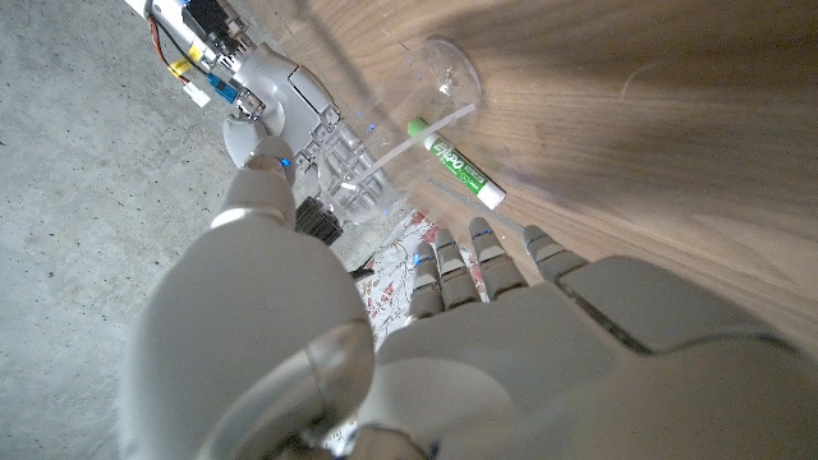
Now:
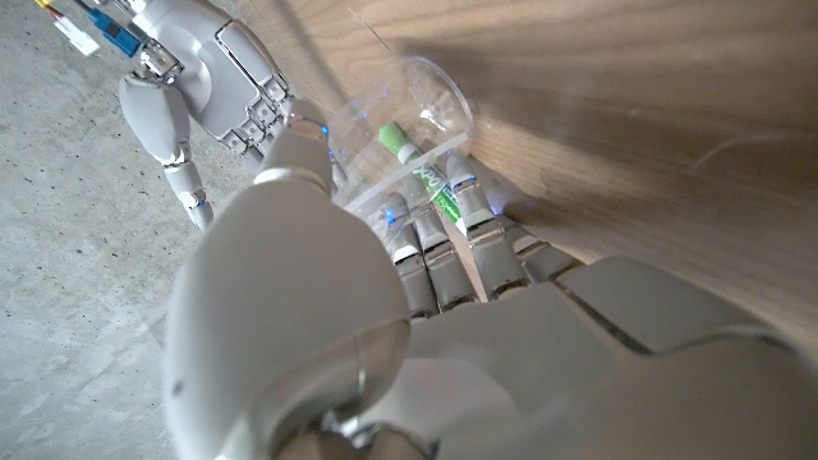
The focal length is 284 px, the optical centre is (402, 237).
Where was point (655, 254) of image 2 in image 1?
[621, 174]
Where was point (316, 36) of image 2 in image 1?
[354, 56]
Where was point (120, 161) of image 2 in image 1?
[188, 183]
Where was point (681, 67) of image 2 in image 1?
[596, 34]
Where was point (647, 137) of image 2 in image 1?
[591, 83]
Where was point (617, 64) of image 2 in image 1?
[564, 38]
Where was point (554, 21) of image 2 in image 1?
[523, 18]
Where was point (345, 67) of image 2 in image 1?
[378, 78]
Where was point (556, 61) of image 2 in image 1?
[530, 43]
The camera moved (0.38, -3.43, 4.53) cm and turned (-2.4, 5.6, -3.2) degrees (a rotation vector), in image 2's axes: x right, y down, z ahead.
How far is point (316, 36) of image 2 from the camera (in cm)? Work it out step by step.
Match in image 1: (354, 56)
Lens distortion: small, but non-square pixels can throw off triangulation
Depth ≈ 25.9 cm
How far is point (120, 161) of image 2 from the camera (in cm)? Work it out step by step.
Match in image 1: (188, 183)
Lens distortion: small
Corrected for the turn = (188, 183) rotated by (2.4, -5.6, 3.2) degrees = (142, 152)
Parallax in x = 142 − 120 = 22 px
Pixels from centre = 142 − 402 = -260 px
Depth = (focal length × move right − pixels from centre × move ahead) / parallax = (284 × 0.38 − (-260) × 4.53) / 22 = (107.92 − (-1177.8)) / 22 = 1285.72 / 22 = 58.4 cm
